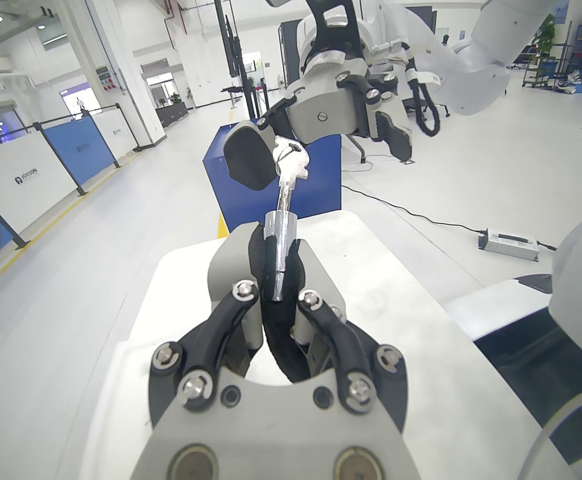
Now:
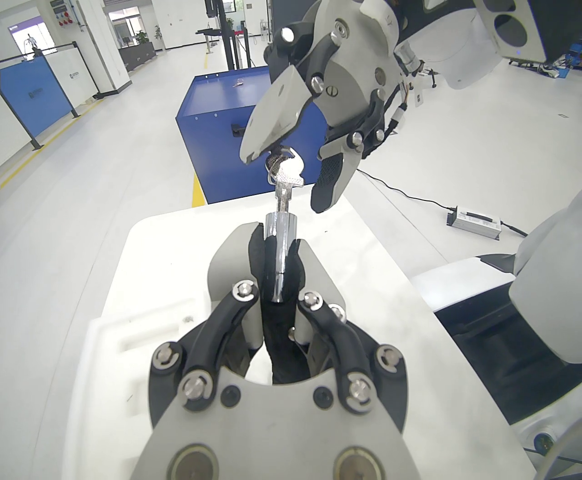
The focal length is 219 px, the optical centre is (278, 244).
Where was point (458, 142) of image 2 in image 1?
[480, 165]
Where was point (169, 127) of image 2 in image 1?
[198, 172]
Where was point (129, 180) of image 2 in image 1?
[161, 220]
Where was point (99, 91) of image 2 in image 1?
[138, 144]
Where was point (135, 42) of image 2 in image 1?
[170, 103]
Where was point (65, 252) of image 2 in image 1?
[100, 286]
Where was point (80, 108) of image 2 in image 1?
[121, 160]
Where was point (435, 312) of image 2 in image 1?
[475, 341]
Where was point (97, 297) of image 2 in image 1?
[125, 330]
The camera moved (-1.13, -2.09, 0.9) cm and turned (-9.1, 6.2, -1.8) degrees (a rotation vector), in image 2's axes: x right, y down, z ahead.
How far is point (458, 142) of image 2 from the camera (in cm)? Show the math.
Same point in image 1: (480, 165)
Lens distortion: too large to triangulate
Depth by eye ≈ 201.9 cm
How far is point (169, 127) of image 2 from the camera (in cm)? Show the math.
Same point in image 1: (198, 172)
Lens distortion: small
Corrected for the turn = (198, 172) rotated by (9.1, -6.2, 1.8) degrees = (166, 123)
Parallax in y = 123 - 127 = -4 px, too small to triangulate
Depth by eye ≈ 282.5 cm
